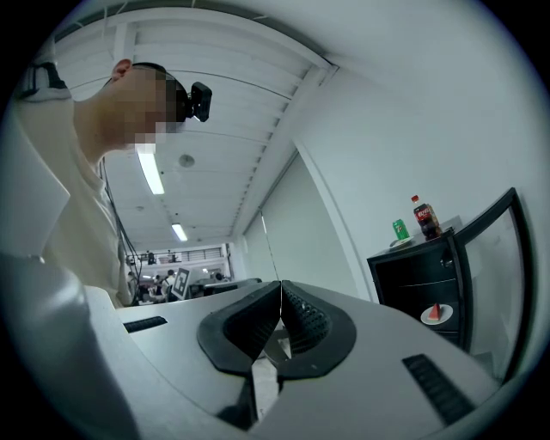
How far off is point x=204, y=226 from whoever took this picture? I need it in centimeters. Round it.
About 334cm.
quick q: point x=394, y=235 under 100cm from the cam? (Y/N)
Y
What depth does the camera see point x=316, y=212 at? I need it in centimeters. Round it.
It's 148cm away.
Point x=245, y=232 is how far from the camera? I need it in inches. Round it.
The camera is 148in from point x=245, y=232.
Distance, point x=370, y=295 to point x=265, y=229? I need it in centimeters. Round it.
My estimate is 211cm.
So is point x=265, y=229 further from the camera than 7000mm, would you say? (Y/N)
N
